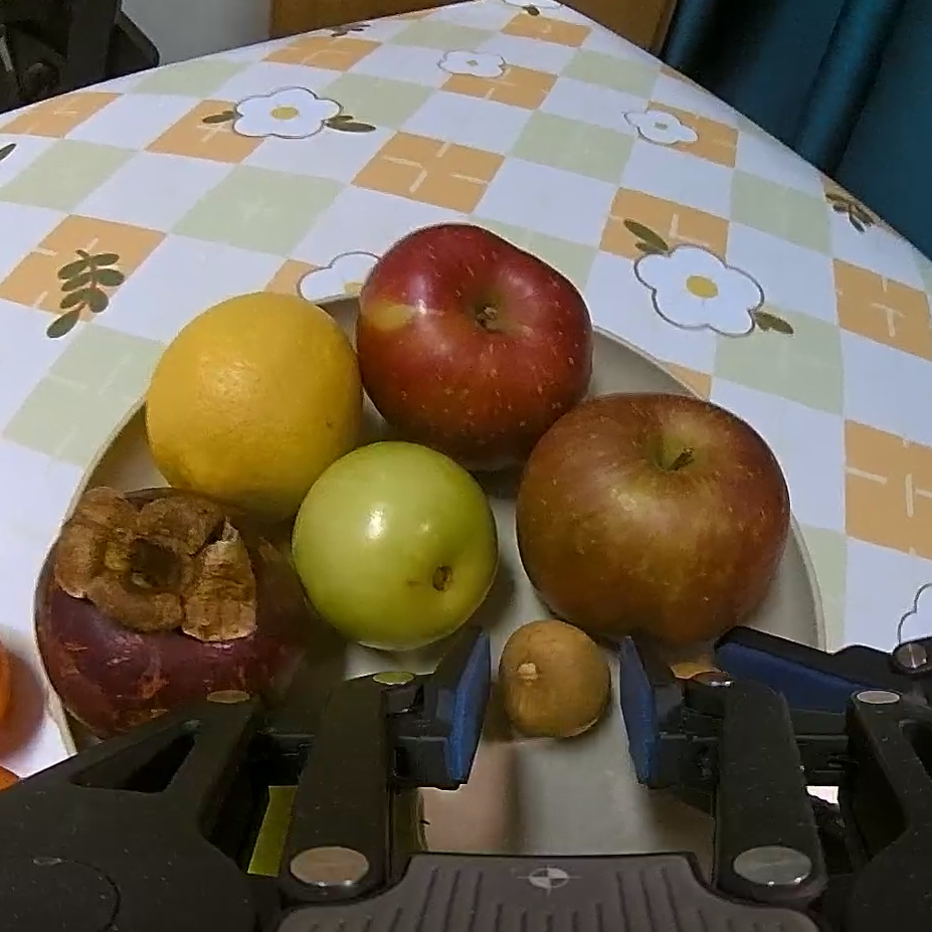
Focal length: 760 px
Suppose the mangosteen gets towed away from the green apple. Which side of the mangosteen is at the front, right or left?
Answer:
left
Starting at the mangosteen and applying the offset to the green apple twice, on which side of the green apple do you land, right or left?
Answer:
right
